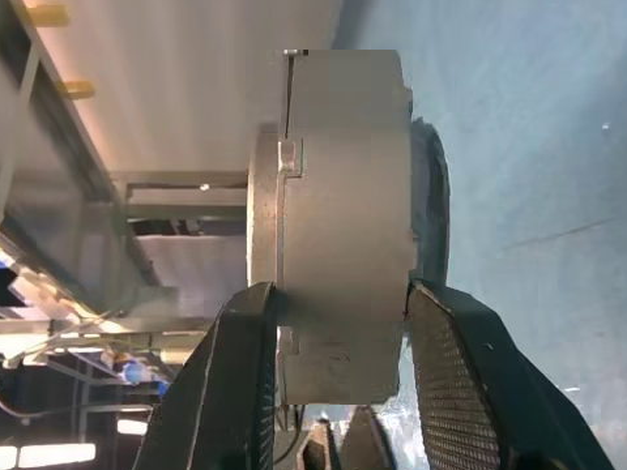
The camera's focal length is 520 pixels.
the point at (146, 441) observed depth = 6.3 centimeters
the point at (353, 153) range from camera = 10.1 centimeters
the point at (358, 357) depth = 10.3 centimeters
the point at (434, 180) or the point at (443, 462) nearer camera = The point at (443, 462)
